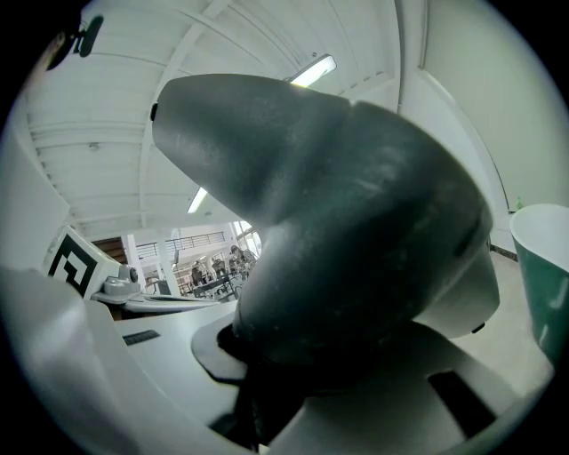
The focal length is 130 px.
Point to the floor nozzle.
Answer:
(338, 214)

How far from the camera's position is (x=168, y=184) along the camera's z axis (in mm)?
1969
